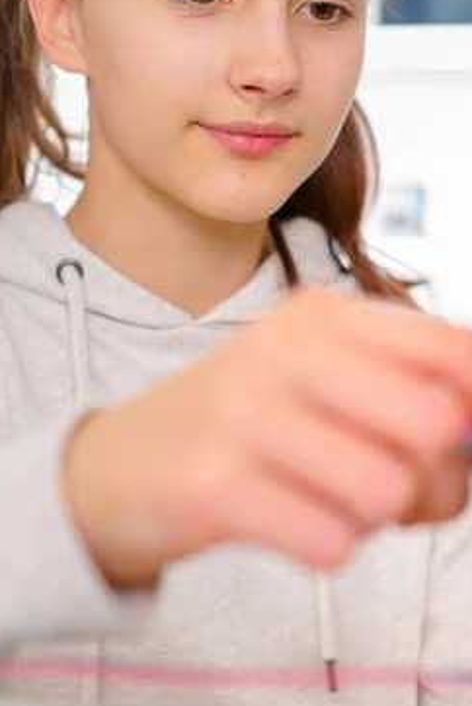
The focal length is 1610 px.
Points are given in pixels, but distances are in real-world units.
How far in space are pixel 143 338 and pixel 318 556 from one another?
694mm

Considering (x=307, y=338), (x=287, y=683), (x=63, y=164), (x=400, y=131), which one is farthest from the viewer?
(x=400, y=131)

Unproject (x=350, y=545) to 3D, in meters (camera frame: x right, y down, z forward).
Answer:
(0.03, 0.05, 0.39)

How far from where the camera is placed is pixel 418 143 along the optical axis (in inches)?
92.3

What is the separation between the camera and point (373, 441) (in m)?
0.38

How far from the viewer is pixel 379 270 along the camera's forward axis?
118 cm

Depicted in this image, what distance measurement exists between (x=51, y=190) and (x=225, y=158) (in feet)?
4.55

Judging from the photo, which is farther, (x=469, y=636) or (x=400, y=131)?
(x=400, y=131)

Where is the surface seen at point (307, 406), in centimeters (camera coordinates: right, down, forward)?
(2, 1, 38)

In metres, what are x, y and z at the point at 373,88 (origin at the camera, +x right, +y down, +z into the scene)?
(0.20, -0.39, 2.35)

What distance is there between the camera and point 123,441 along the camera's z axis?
0.40m

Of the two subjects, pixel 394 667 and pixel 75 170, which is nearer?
pixel 394 667

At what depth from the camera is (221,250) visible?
109cm

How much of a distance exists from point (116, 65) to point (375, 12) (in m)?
1.33

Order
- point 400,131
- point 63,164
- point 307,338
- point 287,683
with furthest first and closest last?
1. point 400,131
2. point 63,164
3. point 287,683
4. point 307,338

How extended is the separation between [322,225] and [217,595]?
32 centimetres

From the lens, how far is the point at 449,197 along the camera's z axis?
2316 millimetres

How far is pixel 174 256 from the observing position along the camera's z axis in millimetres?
1082

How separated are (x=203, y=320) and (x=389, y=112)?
134 centimetres

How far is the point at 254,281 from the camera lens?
3.64 ft

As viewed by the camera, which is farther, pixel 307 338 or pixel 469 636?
pixel 469 636

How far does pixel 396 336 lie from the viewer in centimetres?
38

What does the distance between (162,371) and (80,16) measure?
9.5 inches
